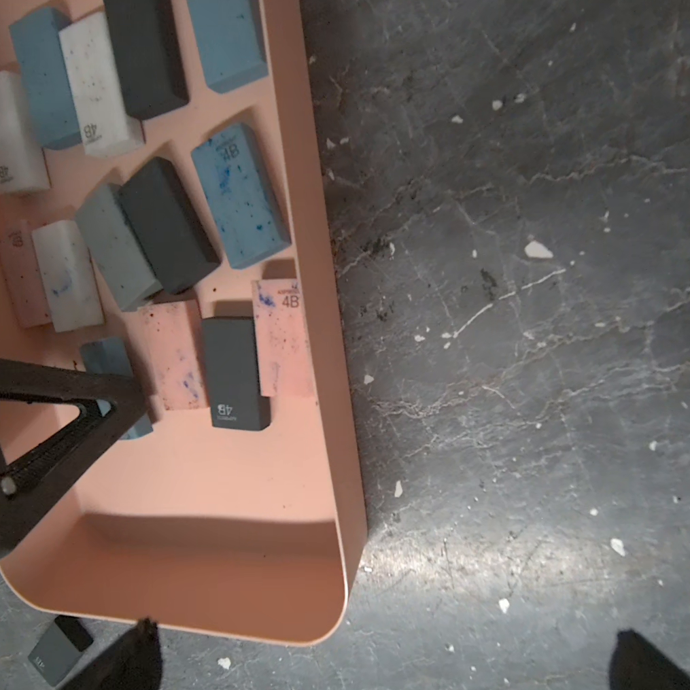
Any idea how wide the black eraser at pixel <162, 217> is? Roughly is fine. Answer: Roughly 3 cm.
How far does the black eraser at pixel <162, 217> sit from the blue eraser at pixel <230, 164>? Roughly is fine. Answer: Roughly 4 cm.
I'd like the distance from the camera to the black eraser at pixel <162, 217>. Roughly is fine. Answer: Roughly 19 cm.
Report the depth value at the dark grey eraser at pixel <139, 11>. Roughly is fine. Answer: Roughly 17 cm.
